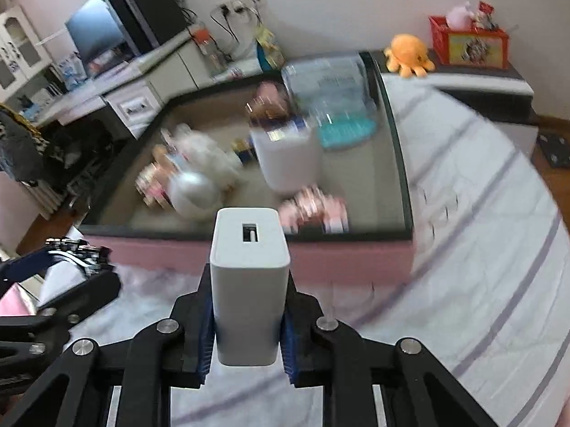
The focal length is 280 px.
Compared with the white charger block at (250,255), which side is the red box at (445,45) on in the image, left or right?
right

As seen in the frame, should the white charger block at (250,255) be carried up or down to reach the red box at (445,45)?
up

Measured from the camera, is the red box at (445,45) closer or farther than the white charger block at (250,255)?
farther

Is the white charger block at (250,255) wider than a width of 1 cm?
Yes.

